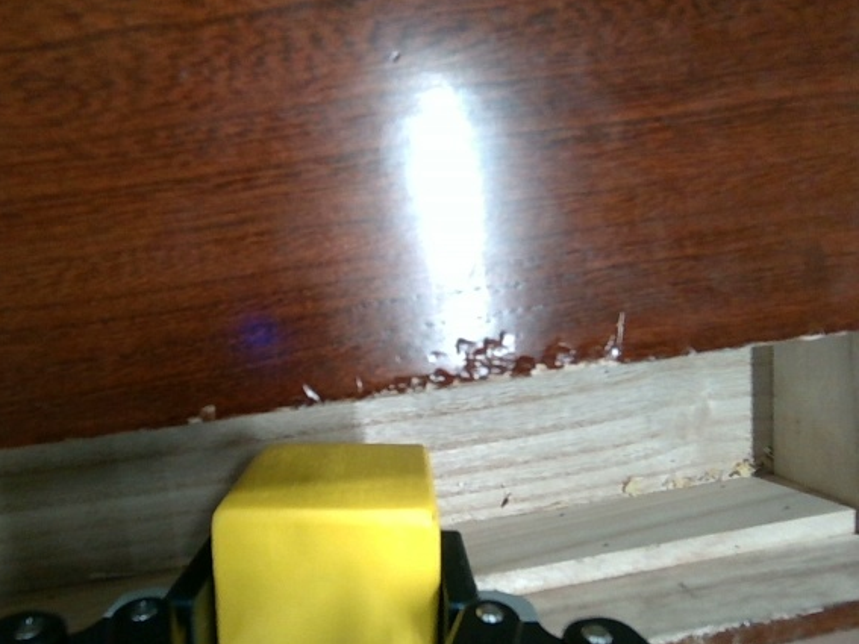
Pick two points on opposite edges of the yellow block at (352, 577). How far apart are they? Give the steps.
Actual span ≈ 5.0 cm
Edge pixels: (214, 577), (440, 577)
Apparent span = 440 − 214 = 226 px
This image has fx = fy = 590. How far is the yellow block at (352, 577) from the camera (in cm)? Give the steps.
Depth = focal length × actual span ÷ apparent span = 590 × 5.0 ÷ 226 = 13.1 cm
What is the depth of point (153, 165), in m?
0.110
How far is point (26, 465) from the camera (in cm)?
19.3
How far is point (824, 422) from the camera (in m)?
0.211
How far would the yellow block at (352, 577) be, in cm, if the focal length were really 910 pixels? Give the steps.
Depth = focal length × actual span ÷ apparent span = 910 × 5.0 ÷ 226 = 20.1 cm
